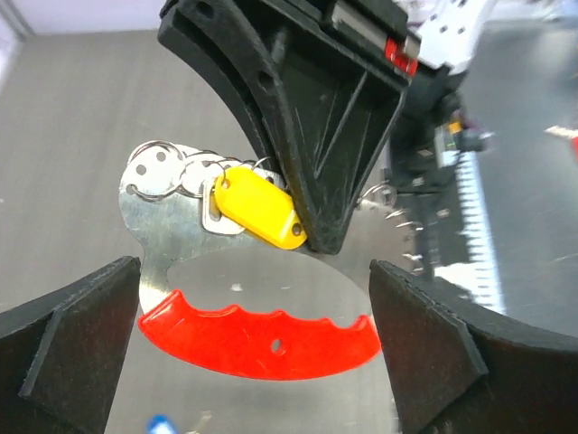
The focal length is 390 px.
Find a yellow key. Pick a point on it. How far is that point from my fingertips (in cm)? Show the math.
Where the fingertips would meet: pixel (254, 266), depth ≈ 14.9 cm
Yellow key: pixel (251, 201), depth ≈ 16.0 cm
Forward = object depth − fingertip depth = 16.0 − 14.9 = 1.1 cm
Right of the fingertips ≈ -0.1 cm
Down from the fingertips ≈ -2.5 cm
Distance = √(forward² + right² + down²) = √(1.1² + (-0.1)² + (-2.5)²) = 2.7 cm
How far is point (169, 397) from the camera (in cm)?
45.7
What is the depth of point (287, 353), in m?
0.166
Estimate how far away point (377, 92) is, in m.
0.169
